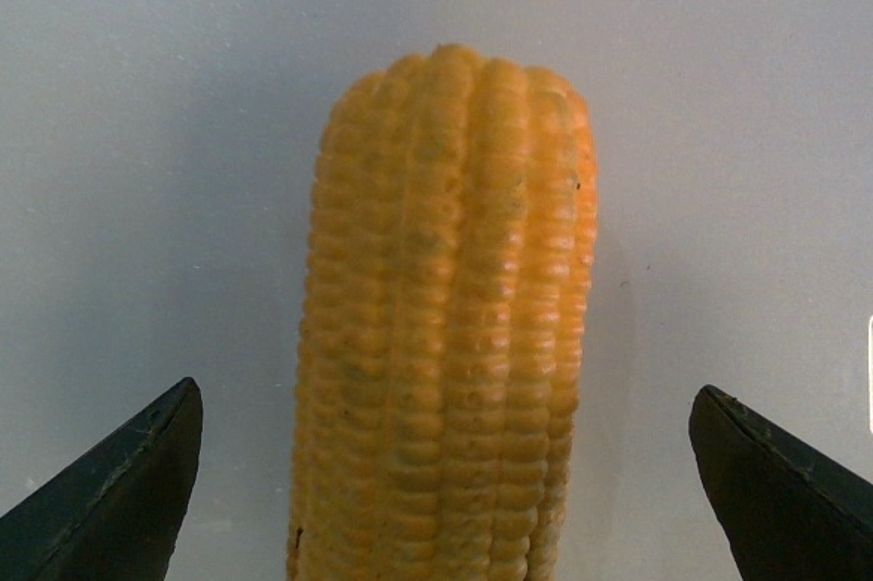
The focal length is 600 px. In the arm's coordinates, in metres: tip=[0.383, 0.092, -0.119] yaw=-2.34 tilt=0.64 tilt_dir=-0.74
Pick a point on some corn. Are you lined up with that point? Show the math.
Corn: at (441, 249)
Spot straight below the gripper: (443, 403)
Gap right in the image: about -0.002 m
Gap up in the image: about 0.023 m
Image right, in the arm's axes = (cos(yaw), sin(yaw)) = (cos(-2.34), sin(-2.34)) = (-0.696, -0.718)
Image up, in the arm's axes = (-sin(yaw), cos(yaw)) = (0.718, -0.696)
Move = gap right * image right + gap up * image up = -0.002 * (-0.696, -0.718) + 0.023 * (0.718, -0.696) = (0.018, -0.015) m
Goal = tip + move = (0.383, 0.092) + (0.018, -0.015) = (0.401, 0.077) m
Length of the move = sqrt(0.018^2 + (-0.015)^2) = 0.023 m
Lined up (within 0.02 m)? 0.023 >= 0.02, so no
